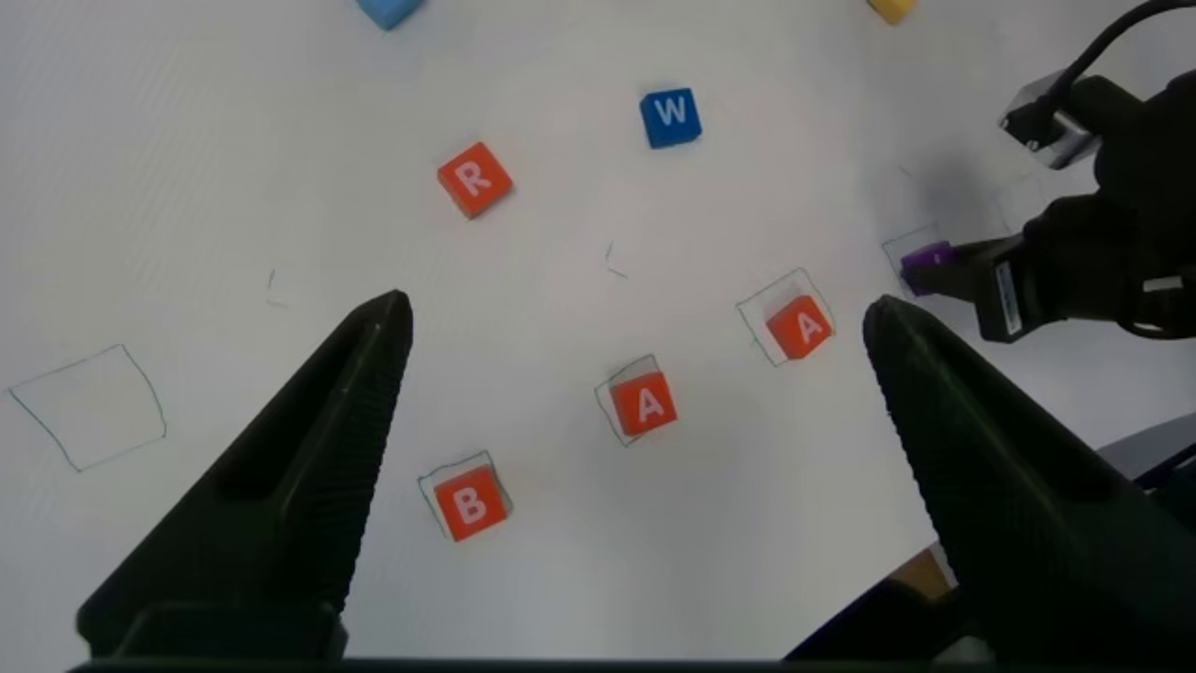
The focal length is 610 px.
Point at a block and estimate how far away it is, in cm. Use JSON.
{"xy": [666, 105], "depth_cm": 36.2}
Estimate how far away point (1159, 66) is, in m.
0.509
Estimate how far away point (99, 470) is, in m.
0.284
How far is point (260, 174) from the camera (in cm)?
31.3
